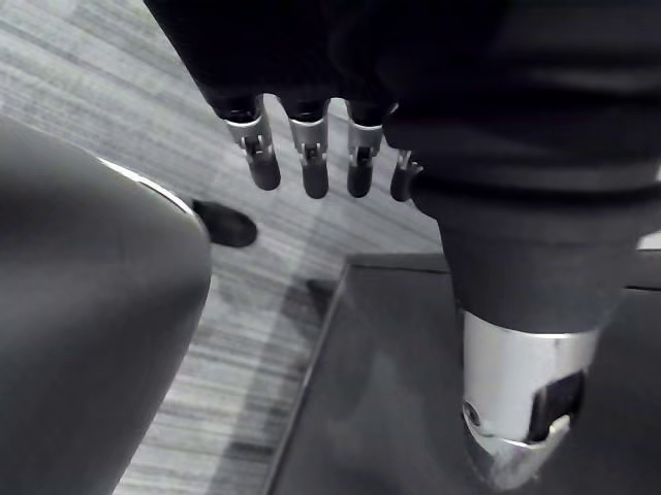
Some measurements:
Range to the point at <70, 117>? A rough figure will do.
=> 51 cm
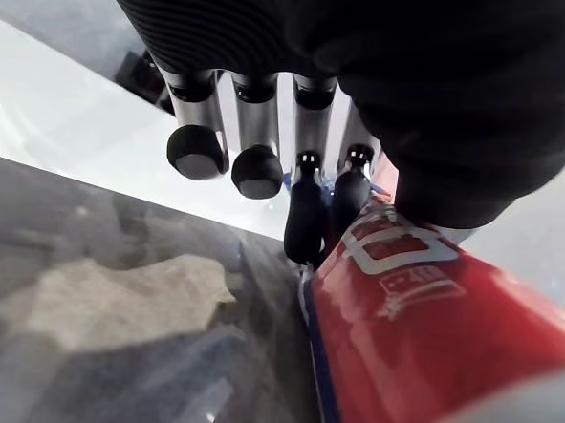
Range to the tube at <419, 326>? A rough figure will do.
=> 5 cm
